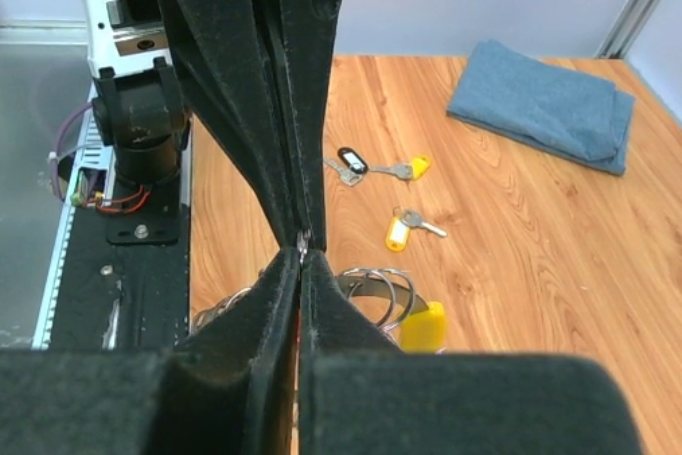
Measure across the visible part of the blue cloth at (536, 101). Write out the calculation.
Physical span ≈ 24.0 cm
Endpoints: (461, 75), (628, 134)
Span in the image = √((628 - 461)² + (134 - 75)²) = 177 px
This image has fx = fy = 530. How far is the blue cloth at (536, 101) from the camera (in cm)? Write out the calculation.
Distance = focal length · physical span / span in the image = 530 · 24.0 / 177 = 71.9 cm
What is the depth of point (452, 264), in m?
0.558
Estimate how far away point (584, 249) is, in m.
0.594
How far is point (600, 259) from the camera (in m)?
0.587
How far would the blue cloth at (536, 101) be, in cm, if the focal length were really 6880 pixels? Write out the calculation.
Distance = focal length · physical span / span in the image = 6880 · 24.0 / 177 = 932.9 cm
